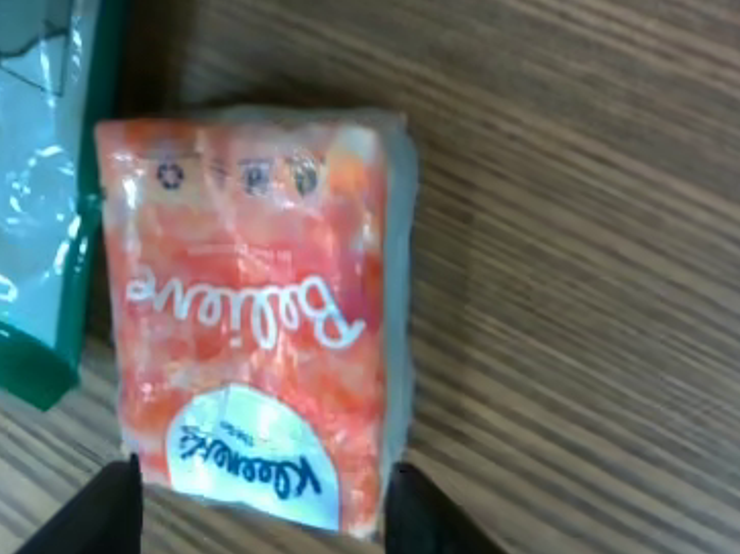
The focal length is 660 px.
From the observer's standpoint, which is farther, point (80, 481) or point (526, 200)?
point (80, 481)

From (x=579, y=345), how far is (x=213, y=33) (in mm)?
91

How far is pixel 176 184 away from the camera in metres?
0.106

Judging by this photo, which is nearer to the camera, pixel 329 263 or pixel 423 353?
pixel 329 263

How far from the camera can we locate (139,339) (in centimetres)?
11.7

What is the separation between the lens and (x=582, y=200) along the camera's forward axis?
12.0 cm

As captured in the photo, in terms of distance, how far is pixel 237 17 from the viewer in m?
0.123

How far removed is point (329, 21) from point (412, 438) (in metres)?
0.085

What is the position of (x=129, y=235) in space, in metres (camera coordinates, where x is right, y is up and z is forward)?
(-0.042, 0.007, 0.111)

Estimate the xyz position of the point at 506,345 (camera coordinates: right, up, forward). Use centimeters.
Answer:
(2.5, -1.3, 13.1)

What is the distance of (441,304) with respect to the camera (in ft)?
0.431

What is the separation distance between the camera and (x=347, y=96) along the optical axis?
12.4 centimetres

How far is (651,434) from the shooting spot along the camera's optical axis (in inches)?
5.12

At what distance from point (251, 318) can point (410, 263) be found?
0.114 feet

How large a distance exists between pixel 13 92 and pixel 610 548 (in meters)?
0.147

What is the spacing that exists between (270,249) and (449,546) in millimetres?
53

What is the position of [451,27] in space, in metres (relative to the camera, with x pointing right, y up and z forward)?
(0.014, 0.043, 0.116)

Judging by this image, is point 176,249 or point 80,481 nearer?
point 176,249

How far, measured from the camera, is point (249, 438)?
0.119m

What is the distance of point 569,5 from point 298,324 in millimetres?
68

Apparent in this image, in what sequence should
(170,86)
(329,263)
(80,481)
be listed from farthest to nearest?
(80,481), (170,86), (329,263)

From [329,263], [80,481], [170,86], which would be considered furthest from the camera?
[80,481]

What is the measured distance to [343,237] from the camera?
0.333 feet
